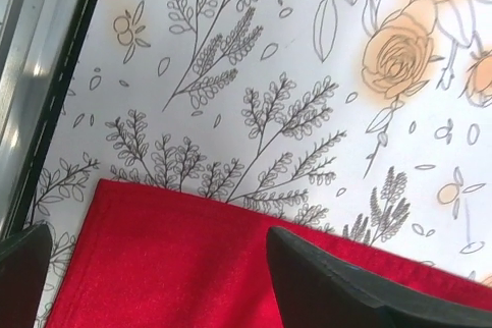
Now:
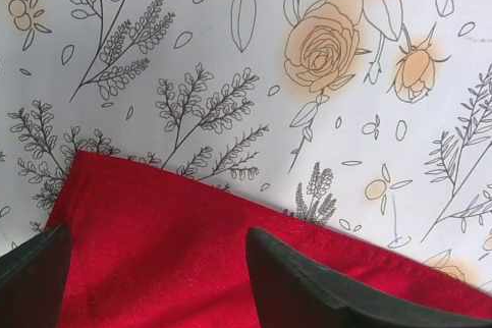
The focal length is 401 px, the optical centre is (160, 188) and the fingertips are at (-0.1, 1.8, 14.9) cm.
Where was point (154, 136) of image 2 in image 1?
[239, 143]
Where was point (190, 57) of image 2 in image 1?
[275, 67]
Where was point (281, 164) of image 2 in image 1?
[357, 169]
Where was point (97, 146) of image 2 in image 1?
[185, 153]
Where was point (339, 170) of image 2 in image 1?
[413, 174]
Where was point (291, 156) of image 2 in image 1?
[367, 161]
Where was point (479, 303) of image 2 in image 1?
out of view
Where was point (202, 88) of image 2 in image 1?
[285, 96]
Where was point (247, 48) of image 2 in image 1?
[327, 58]
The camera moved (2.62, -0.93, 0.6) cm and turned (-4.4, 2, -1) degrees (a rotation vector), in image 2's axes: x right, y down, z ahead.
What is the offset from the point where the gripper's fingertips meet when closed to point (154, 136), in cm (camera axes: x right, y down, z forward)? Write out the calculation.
In image 1: (239, 143)
Lens distortion: small
With the camera's turn undone = (239, 143) rotated by (4.4, -2, 1) degrees = (226, 113)
Parallax in x = 226 - 154 = 72 px
Pixels from centre = 226 - 160 = 66 px
Depth = (focal length · move right - pixels from centre · move ahead) / parallax = (401 · 2.62 - 66 · 0.6) / 72 = (1050.62 - 39.6) / 72 = 1011.02 / 72 = 14.0 cm
Right of the camera = (x - centre x) · depth / focal length = (154 - 160) · 14.0 / 401 = -0.2 cm
Down from the camera = (y - centre y) · depth / focal length = (136 - 188) · 14.0 / 401 = -1.8 cm
Offset = (right, down, depth) - fingertips = (-0.2, -1.8, 14.0) - (-0.1, 1.8, 14.9) = (-0.1, -3.6, -0.9) cm
Between the fingers? no
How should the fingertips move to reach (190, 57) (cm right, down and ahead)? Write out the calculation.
In image 1: (275, 67)
Lens distortion: small
With the camera's turn undone = (275, 67) rotated by (4.4, -2, 1) degrees = (265, 36)
Parallax in x = 265 - 190 = 75 px
Pixels from centre = 265 - 160 = 105 px
Depth = (focal length · move right - pixels from centre · move ahead) / parallax = (401 · 2.62 - 105 · 0.6) / 75 = (1050.62 - 63) / 75 = 987.62 / 75 = 13.2 cm
Right of the camera = (x - centre x) · depth / focal length = (190 - 160) · 13.2 / 401 = 1.0 cm
Down from the camera = (y - centre y) · depth / focal length = (57 - 188) · 13.2 / 401 = -4.3 cm
Offset = (right, down, depth) - fingertips = (1.0, -4.3, 13.2) - (-0.1, 1.8, 14.9) = (1.1, -6.1, -1.7) cm
Between the fingers? no
